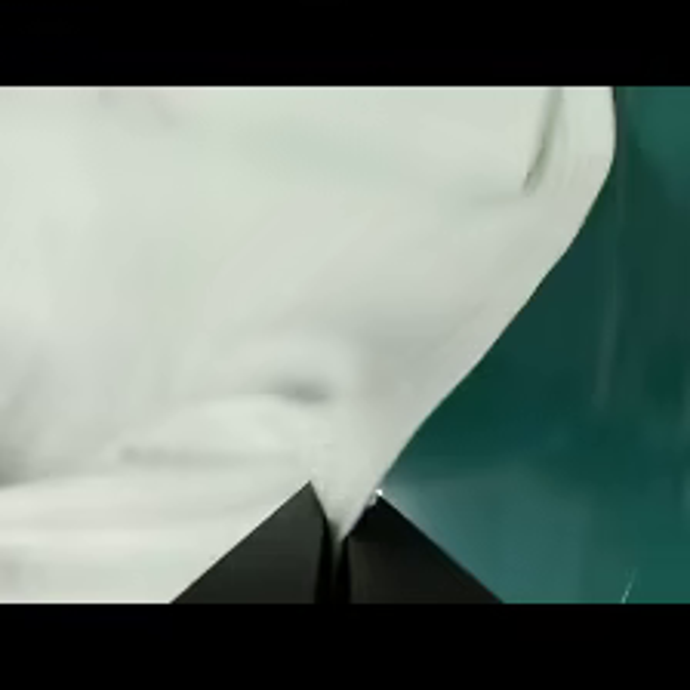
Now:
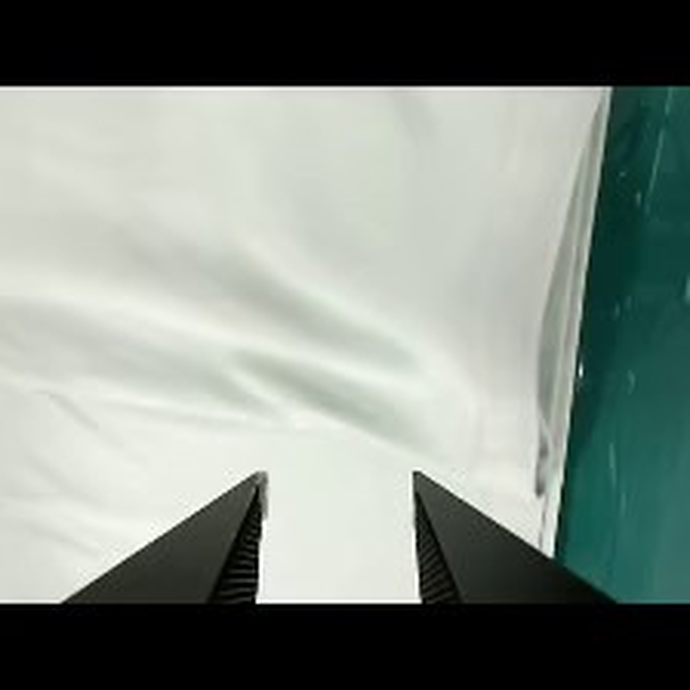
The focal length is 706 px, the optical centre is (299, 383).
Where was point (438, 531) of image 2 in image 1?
on the gripper
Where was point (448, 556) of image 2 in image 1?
on the gripper
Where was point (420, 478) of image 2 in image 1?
on the gripper
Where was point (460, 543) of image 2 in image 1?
on the gripper
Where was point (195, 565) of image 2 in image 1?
on the gripper
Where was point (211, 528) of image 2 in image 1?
on the gripper
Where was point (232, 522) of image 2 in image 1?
on the gripper
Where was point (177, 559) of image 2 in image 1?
on the gripper
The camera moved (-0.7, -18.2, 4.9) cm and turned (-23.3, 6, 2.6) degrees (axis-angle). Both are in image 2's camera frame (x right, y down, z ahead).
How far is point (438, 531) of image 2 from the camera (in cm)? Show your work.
In image 1: it moves with the camera, so can't triangulate
Depth by eye ≈ 13.5 cm
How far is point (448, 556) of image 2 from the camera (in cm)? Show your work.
In image 1: it moves with the camera, so can't triangulate
Depth by eye ≈ 12.9 cm
